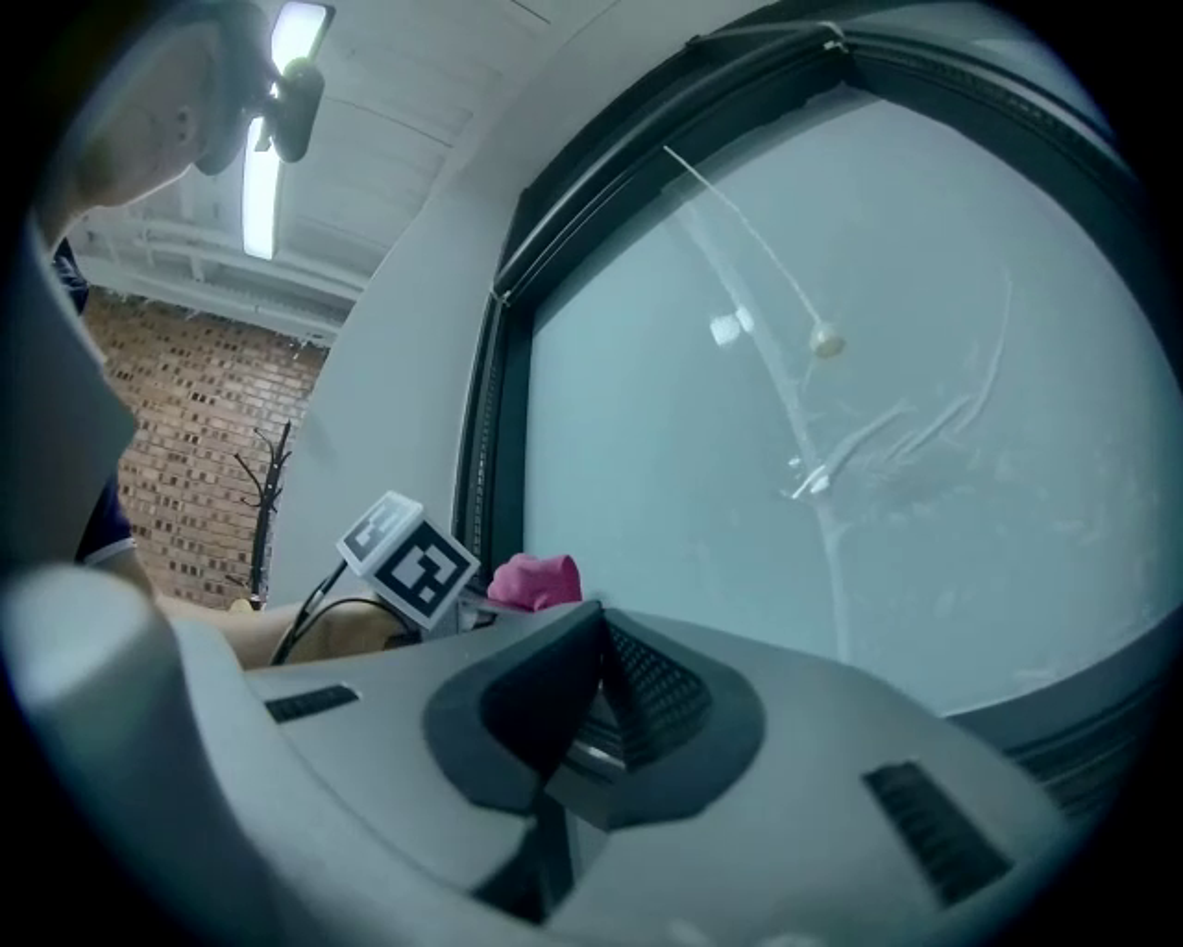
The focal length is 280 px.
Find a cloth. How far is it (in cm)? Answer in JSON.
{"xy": [536, 579], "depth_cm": 27.6}
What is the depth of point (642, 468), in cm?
29.5
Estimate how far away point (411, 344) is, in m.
0.459
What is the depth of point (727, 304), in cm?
25.2
